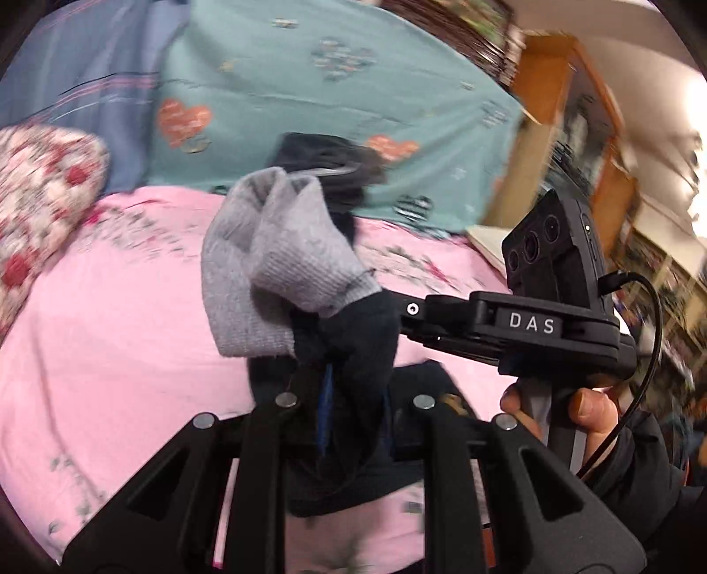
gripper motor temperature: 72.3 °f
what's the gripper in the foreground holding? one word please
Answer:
clothing
How much more distant from the viewpoint is the teal blanket near (309, 88) than pixel (330, 175)? (Unit: millimetres)
Answer:
134
camera to pixel (204, 84) distance pls
(Unit: millimetres)
Answer:
448
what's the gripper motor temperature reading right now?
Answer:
72.3 °f
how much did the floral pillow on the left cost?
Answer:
can't tell from a photo
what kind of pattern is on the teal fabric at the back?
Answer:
it has scattered heart shapes on it, some of them orange.
Compare the depth of pixel (164, 299) and pixel (181, 129); which is closer to the camera?
Answer:
pixel (164, 299)
